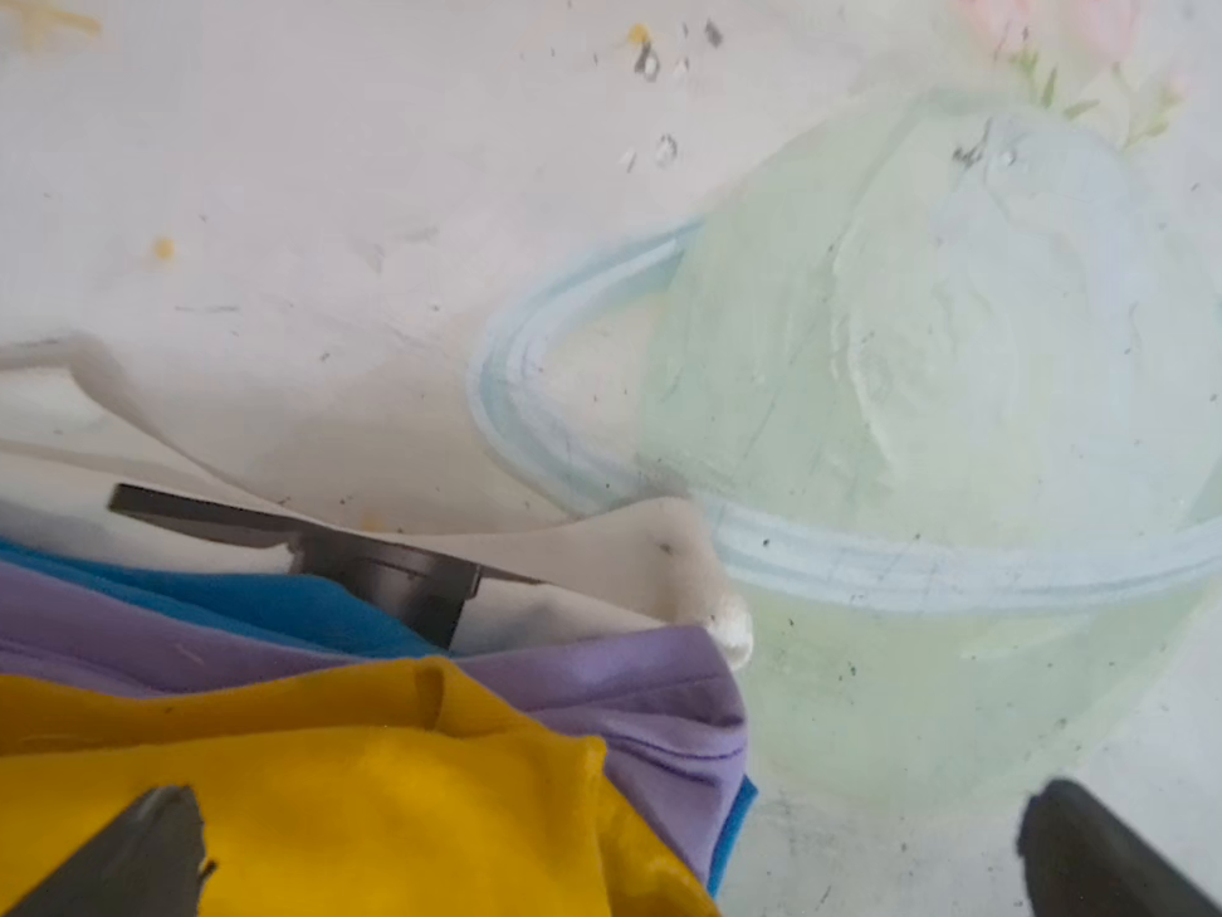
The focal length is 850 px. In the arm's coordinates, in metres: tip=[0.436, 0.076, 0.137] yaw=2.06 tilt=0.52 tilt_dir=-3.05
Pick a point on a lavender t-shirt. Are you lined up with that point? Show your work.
Lavender t-shirt: at (616, 693)
Going straight down, the gripper lands at: (512, 601)
Gap right in the picture ≈ 0.021 m
Gap up in the picture ≈ -0.017 m
Picture right, in the arm's axes = (cos(yaw), sin(yaw)) = (cos(2.06), sin(2.06)) = (-0.470, 0.883)
Picture up, in the arm's axes = (-sin(yaw), cos(yaw)) = (-0.883, -0.470)
Move = gap right × picture right + gap up × picture up = 0.021 × (-0.470, 0.883) + (-0.017) × (-0.883, -0.470) = (0.005, 0.027) m
Goal = tip + move = (0.436, 0.076) + (0.005, 0.027) = (0.441, 0.103) m
Distance to move = √(0.005² + 0.027²) = 0.027 m
Lined up (within 0.02 m)? 0.027 ≥ 0.02, so no
